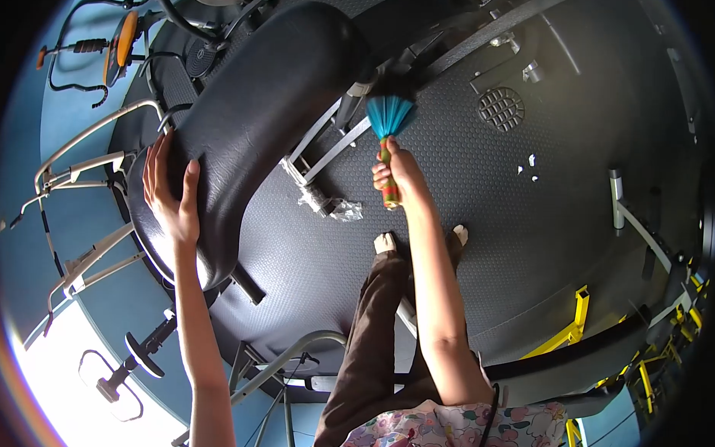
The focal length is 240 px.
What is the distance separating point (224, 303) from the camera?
1404 millimetres

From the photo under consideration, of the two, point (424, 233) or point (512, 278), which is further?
point (512, 278)

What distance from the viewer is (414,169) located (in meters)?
0.302

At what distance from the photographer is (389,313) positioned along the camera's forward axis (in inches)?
25.39

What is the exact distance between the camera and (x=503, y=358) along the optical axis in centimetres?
118.3

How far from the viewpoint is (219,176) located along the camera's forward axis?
194 millimetres

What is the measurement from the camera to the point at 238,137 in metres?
0.172

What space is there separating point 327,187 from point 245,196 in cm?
69.5

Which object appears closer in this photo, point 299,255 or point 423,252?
point 423,252

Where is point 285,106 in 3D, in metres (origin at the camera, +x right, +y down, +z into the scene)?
(-0.056, -0.091, 0.160)

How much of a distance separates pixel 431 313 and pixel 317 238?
78.4 centimetres

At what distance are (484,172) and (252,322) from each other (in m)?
1.616

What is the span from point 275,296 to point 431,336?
3.724 feet

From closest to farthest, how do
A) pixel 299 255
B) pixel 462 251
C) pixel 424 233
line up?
pixel 424 233
pixel 462 251
pixel 299 255

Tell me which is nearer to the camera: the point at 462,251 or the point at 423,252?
the point at 423,252

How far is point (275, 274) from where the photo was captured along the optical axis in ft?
3.836

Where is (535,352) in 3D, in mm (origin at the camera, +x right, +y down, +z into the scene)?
(756, 559, 670)

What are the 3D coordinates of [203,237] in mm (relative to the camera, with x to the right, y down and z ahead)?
(-187, 19, 242)

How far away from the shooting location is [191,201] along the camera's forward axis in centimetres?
19.7

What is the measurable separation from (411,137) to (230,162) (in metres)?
0.734

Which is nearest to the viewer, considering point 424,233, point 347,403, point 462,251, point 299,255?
point 424,233

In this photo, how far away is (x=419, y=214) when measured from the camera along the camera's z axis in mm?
296

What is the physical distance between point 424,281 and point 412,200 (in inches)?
4.31
